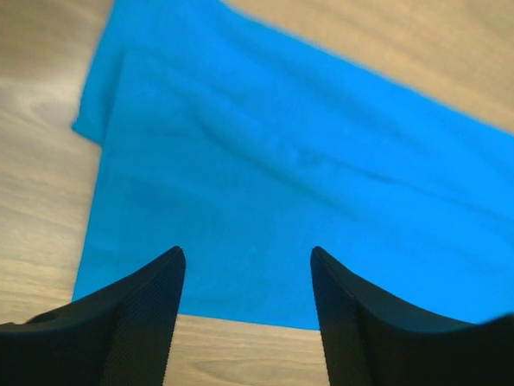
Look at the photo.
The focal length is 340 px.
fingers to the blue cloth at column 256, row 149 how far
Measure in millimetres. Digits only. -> 94
